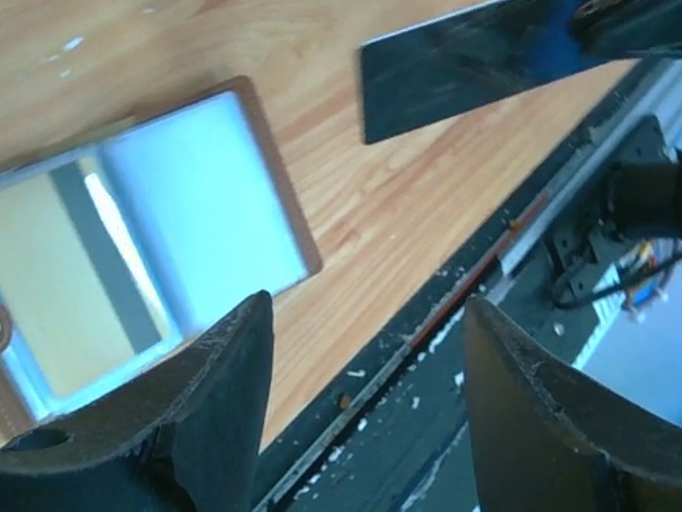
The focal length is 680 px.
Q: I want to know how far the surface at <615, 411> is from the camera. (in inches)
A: Seen from the camera, the surface at <615, 411> lies at a depth of 3.3 in.
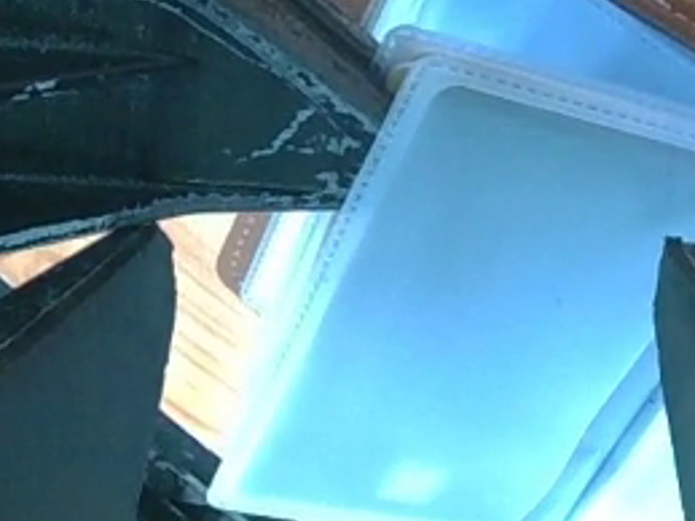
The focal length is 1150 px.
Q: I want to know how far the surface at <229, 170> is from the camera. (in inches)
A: Seen from the camera, the surface at <229, 170> lies at a depth of 5.6 in.
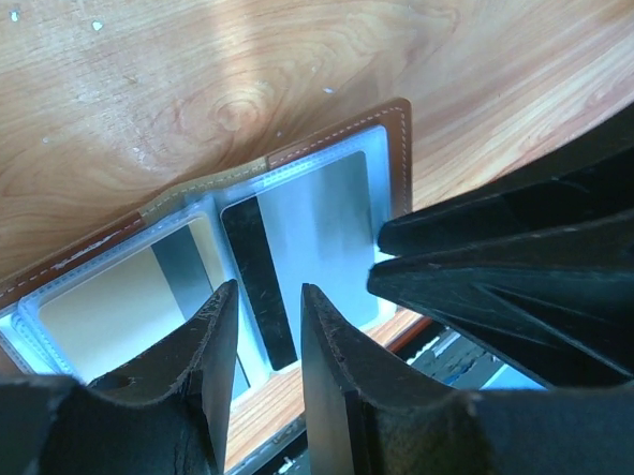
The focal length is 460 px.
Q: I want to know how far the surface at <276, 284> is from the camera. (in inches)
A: Seen from the camera, the surface at <276, 284> lies at a depth of 6.8 in.
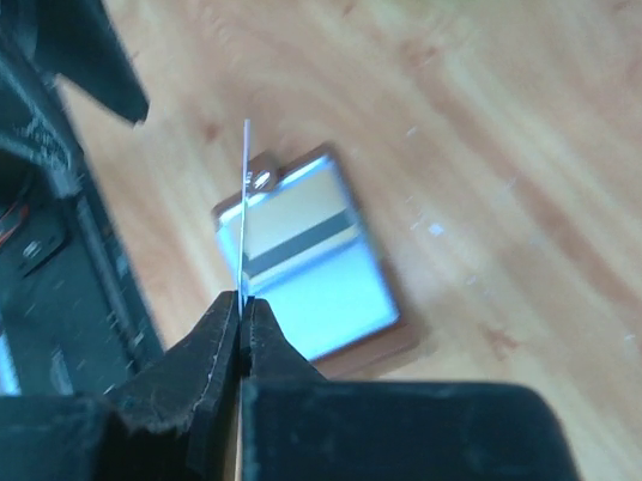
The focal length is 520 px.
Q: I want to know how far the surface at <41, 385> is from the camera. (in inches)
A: Seen from the camera, the surface at <41, 385> lies at a depth of 16.2 in.
